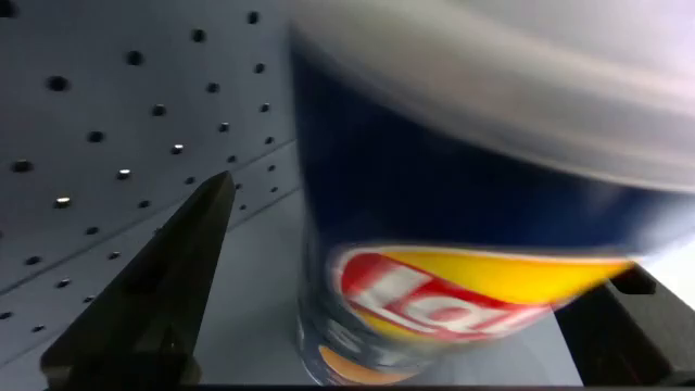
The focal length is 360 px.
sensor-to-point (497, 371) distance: 0.199 m
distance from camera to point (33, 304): 0.183 m
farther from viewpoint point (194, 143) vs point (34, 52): point (194, 143)
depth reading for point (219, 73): 0.170 m
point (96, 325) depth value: 0.069 m
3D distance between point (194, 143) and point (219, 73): 0.041 m
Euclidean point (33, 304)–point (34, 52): 0.135 m
